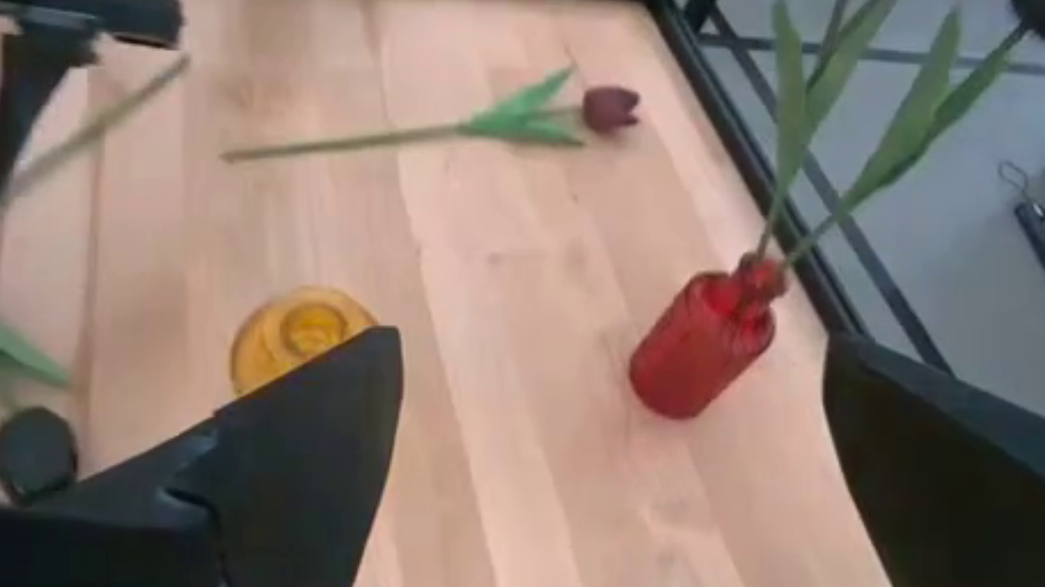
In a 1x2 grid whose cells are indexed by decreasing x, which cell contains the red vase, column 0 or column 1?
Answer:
Column 0
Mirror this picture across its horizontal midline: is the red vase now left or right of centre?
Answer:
Right
